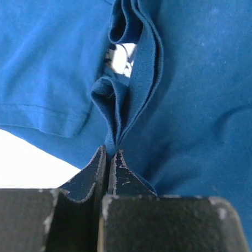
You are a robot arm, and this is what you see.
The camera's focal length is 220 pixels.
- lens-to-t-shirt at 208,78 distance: 170 mm
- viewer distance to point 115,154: 130 mm
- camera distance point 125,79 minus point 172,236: 179 mm
